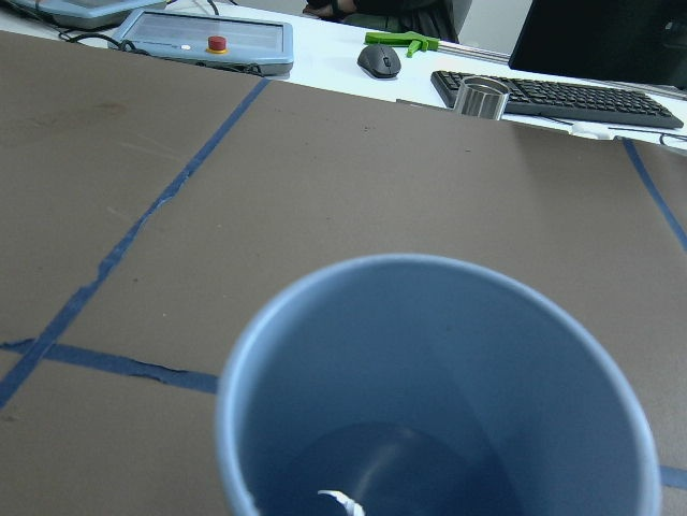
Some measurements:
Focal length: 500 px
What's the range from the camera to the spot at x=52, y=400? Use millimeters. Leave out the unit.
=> 220
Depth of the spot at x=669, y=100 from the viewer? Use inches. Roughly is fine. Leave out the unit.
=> 40
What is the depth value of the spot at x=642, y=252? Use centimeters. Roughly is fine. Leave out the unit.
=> 38
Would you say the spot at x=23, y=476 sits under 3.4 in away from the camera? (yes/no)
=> no
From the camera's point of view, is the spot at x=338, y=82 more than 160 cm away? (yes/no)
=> no
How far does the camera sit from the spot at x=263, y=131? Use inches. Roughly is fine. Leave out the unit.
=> 18
